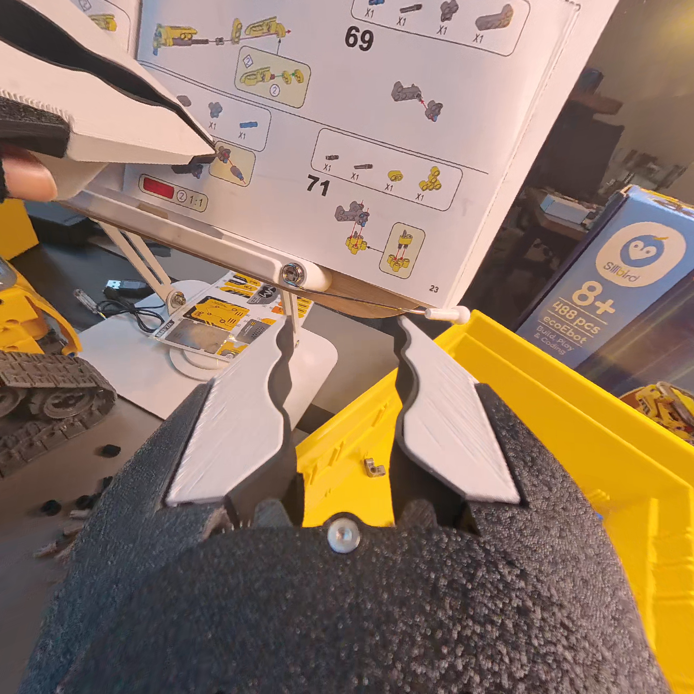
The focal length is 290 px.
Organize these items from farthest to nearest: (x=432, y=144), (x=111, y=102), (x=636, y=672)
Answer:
(x=432, y=144), (x=111, y=102), (x=636, y=672)

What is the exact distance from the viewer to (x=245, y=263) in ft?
0.49

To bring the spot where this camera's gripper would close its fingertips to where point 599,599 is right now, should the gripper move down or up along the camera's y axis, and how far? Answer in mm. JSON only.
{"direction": "down", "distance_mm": 55}

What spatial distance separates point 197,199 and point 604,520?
39.8 centimetres

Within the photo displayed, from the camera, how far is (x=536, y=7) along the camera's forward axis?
11.6 cm

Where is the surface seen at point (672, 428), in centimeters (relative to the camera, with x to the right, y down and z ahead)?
(26.7, 6.7, 23.9)

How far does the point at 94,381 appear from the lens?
0.696 ft

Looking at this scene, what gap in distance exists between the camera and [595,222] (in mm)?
230

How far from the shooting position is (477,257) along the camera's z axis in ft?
0.48

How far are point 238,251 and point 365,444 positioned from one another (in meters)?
0.17

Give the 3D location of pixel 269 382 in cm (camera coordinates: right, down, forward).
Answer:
(-2.4, 1.1, 9.2)

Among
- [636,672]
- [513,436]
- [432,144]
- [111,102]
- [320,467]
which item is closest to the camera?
[636,672]

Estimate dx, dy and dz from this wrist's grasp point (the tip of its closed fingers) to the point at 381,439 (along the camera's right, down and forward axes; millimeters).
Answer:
(31, 99, 116)

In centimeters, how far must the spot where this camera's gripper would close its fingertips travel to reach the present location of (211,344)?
20.1

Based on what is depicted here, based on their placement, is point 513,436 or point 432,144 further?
point 432,144

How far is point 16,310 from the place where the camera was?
0.580ft

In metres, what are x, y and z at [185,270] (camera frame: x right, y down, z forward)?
(-0.216, -0.102, 0.389)

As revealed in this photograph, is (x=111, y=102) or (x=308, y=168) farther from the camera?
(x=308, y=168)

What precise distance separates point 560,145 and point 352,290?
2.14 metres

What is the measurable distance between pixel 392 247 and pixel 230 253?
0.08m

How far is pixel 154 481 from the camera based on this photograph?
2.52 inches

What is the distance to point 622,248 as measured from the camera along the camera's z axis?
0.708 feet

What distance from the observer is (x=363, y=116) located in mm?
135

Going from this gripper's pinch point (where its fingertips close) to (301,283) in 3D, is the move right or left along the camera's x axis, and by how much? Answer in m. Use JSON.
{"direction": "left", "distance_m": 0.023}

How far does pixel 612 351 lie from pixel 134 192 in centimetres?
36.1

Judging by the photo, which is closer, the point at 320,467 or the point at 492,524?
the point at 492,524

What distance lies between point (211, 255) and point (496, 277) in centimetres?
217.8
